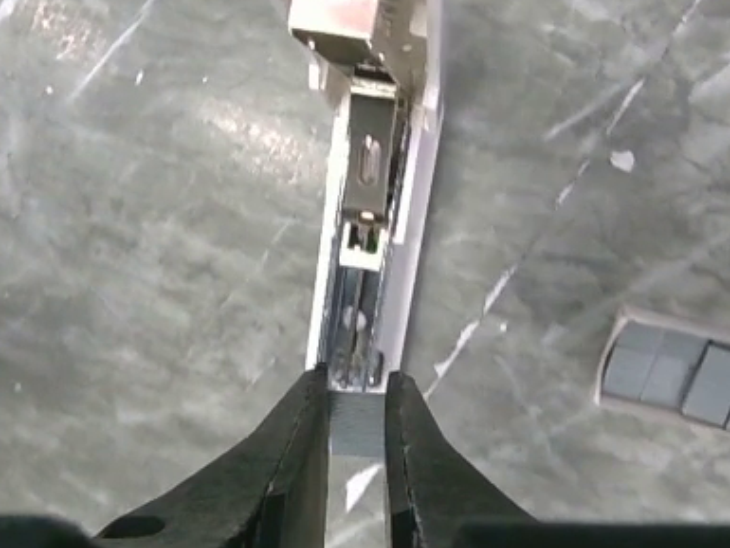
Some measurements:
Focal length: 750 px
Operator: Distance between the spot at pixel (565, 42) and the spot at pixel (145, 346) please
[metres] Return JSON.
Robot: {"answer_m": 0.164}
Operator: The spot at pixel (558, 304) is how far from the spot at pixel (122, 327) (metres)? Return JSON.
Robot: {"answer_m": 0.144}
Operator: i need the depth for the spot at pixel (29, 40)
[metres] Return JSON.
Robot: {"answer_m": 0.225}
Operator: I'm wondering how far the spot at pixel (421, 256) is from the spot at pixel (696, 493). [metres] Return JSON.
Robot: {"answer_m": 0.122}
Operator: Please identify which of the spot at pixel (696, 493) and the spot at pixel (565, 42) is nearest the camera. Return JSON.
Robot: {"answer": "spot at pixel (565, 42)"}
Operator: Range to the spot at pixel (421, 256) (metres)? Return JSON.
Robot: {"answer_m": 0.230}
Operator: From the camera, how far is the spot at pixel (122, 327) (metres)? Return JSON.
Robot: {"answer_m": 0.254}
